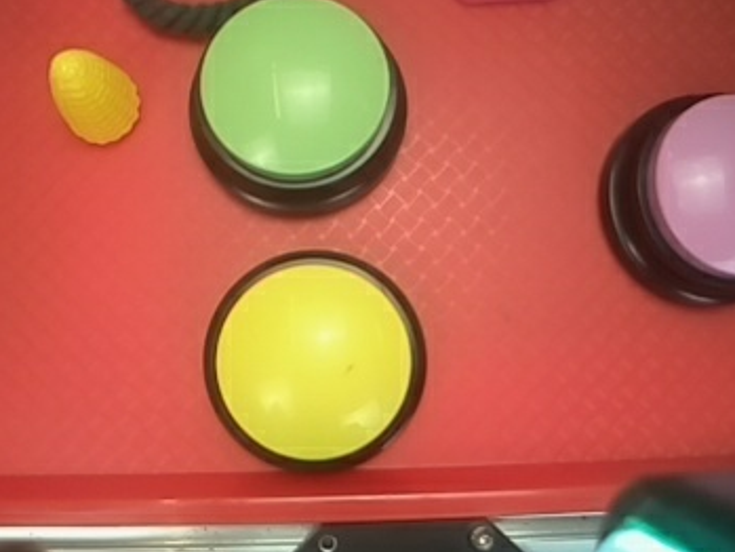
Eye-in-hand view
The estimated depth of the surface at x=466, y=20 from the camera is 309 mm.
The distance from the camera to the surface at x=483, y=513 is 264 mm.
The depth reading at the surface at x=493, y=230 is 296 mm.
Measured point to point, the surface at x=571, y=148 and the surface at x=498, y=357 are 95 mm apart.
